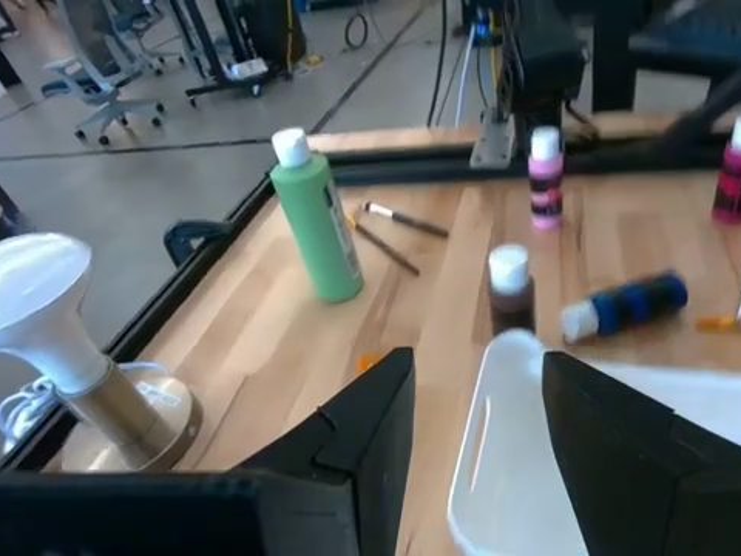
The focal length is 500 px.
**Question:** I'm curious how wide the green bottle seen at (300, 175) is. Measure in inches.
**Answer:** About 1.8 in

**Question:** how long the green bottle seen at (300, 175) in real life
Measure in inches.
**Answer:** About 6.5 in

**Question:** which is deeper the small dark brown bottle seen at (513, 286) or the green bottle seen at (300, 175)
**Answer:** The green bottle

